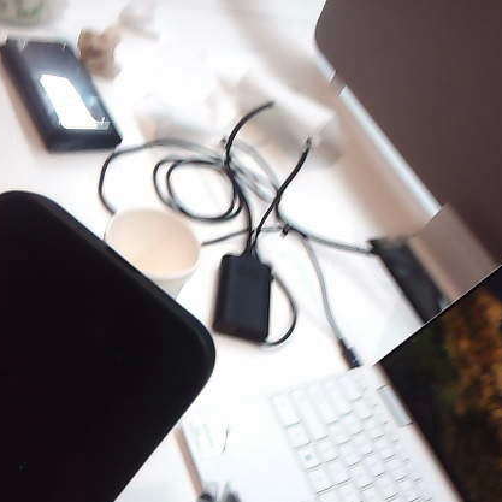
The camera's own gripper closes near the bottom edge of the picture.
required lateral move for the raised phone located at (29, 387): left
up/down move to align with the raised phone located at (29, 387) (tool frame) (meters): down 0.027
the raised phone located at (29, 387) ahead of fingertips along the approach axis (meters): 0.058
